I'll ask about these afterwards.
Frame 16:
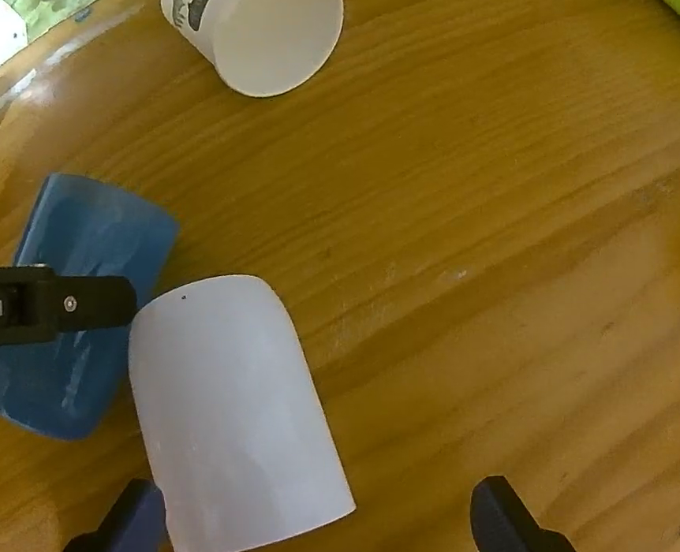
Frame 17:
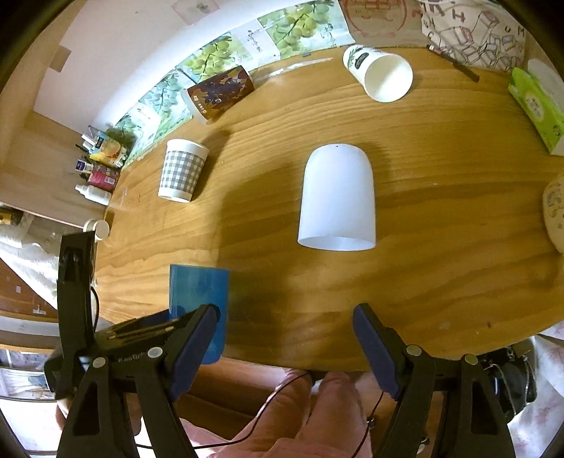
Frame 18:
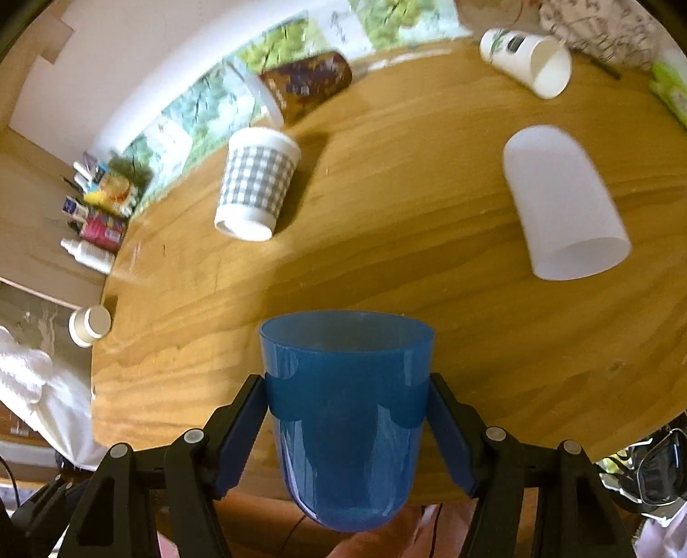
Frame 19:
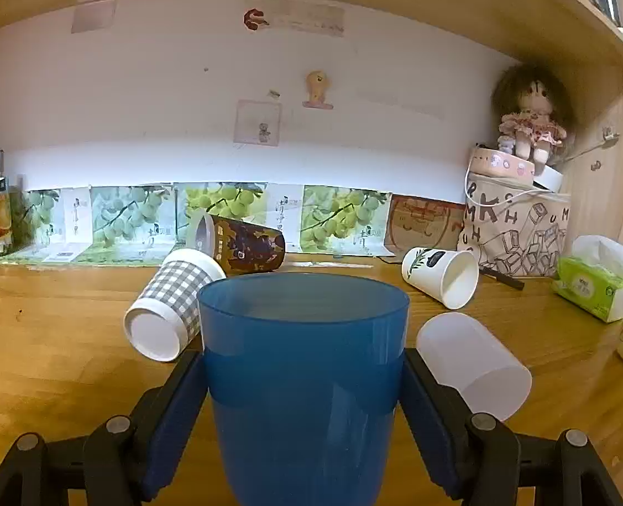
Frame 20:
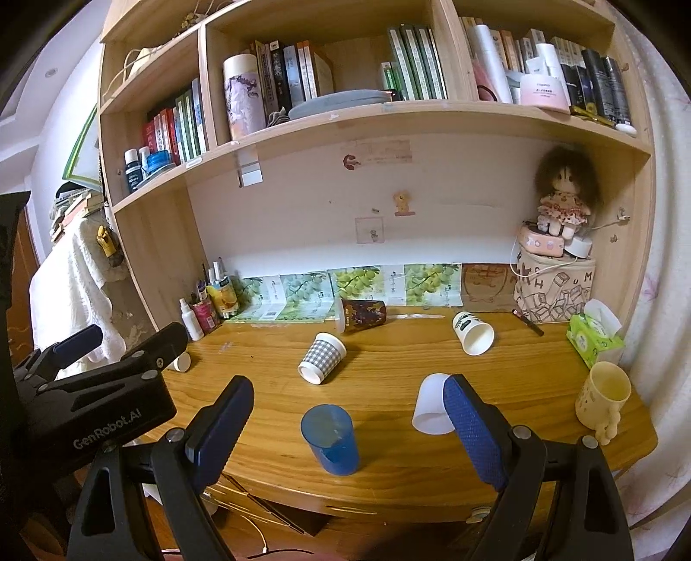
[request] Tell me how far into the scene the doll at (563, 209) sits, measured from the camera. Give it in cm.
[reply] about 41.9 centimetres
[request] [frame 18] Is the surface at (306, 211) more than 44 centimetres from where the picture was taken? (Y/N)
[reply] N
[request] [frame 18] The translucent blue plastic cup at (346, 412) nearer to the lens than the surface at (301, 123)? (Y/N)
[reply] Y
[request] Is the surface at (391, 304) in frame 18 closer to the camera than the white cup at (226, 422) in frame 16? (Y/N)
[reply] N
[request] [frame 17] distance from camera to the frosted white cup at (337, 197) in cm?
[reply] about 16.2 centimetres
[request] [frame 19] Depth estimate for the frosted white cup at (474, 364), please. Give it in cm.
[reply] about 19.2 centimetres
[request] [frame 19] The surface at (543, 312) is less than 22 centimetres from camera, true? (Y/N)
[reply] N
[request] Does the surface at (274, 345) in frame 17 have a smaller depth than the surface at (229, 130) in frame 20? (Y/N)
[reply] Y
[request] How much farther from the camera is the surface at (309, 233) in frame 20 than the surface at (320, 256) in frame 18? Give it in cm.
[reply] 47.5 centimetres
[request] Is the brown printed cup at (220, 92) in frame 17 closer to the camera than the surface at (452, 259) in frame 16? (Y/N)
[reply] N
